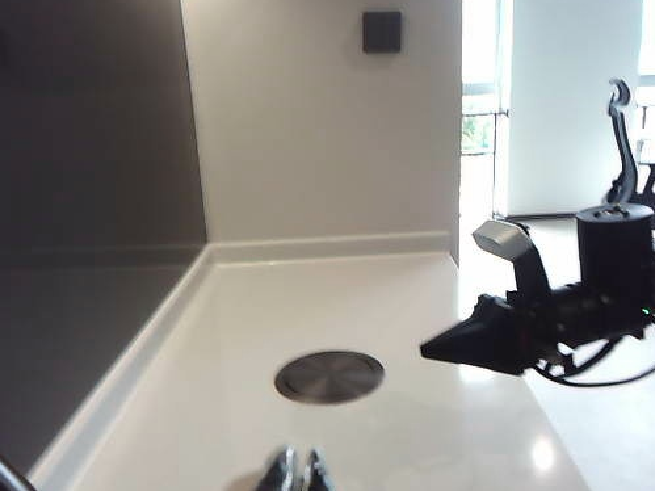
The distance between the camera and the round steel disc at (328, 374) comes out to 0.90 m.
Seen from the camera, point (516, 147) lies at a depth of 3.65 m.
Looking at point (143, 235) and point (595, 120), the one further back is point (595, 120).
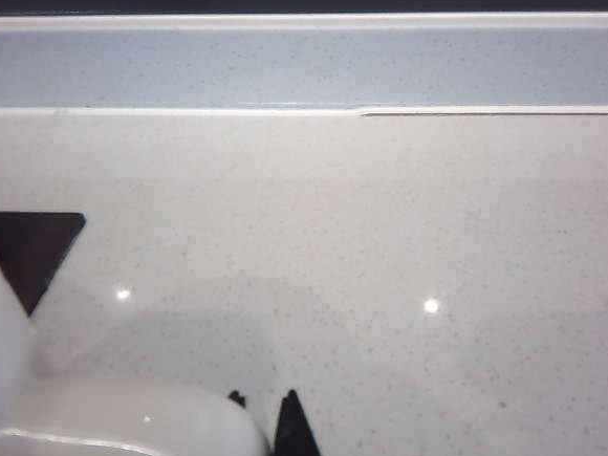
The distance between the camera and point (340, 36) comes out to 0.27 m.
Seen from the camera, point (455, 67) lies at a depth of 0.28 m.
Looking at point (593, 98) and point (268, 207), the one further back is point (593, 98).
